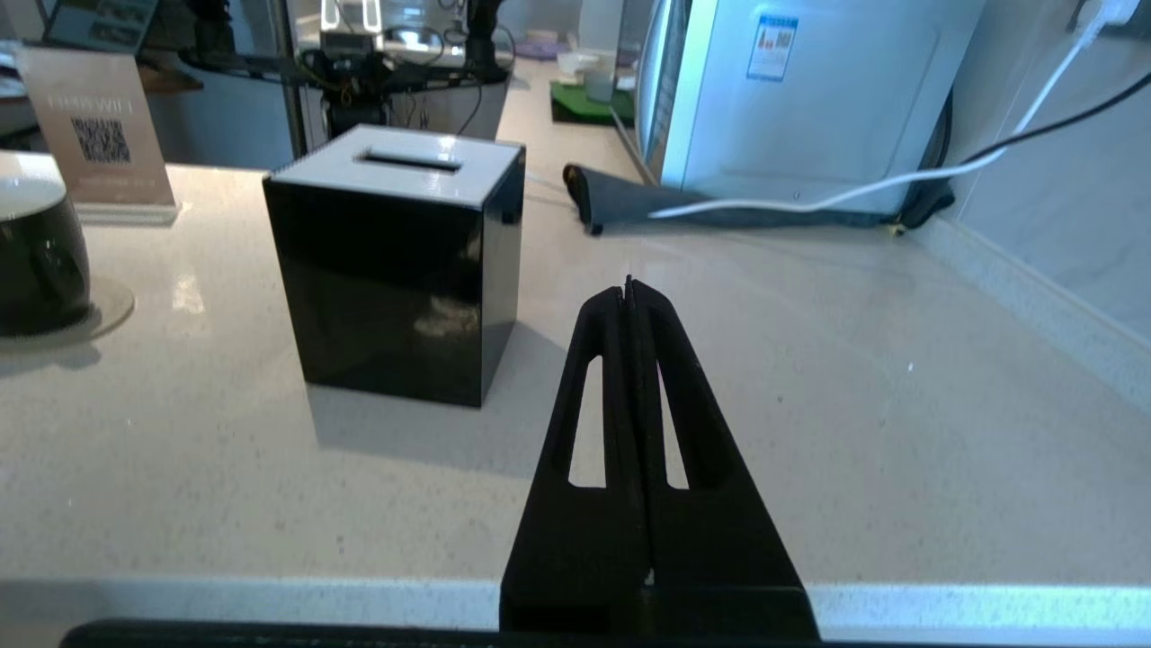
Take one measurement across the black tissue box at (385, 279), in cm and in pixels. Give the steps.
Real size ≈ 18.9 cm
Opposite edges: (371, 390), (405, 130)
Apparent size = √((405 - 371)² + (390 - 130)²) = 262 px
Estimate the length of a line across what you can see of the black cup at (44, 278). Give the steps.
Real size ≈ 11.2 cm
Opposite edges: (44, 180), (44, 332)
Apparent size = 332 - 180 = 152 px
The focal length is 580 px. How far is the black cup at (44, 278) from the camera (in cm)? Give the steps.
Distance from the camera = focal length × real size / apparent size = 580 × 11.2 / 152 = 42.7 cm
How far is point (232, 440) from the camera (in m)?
0.360
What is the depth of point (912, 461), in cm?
40.6
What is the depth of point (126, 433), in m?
0.358
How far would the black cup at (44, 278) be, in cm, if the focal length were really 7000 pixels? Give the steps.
Distance from the camera = focal length × real size / apparent size = 7000 × 11.2 / 152 = 515.8 cm
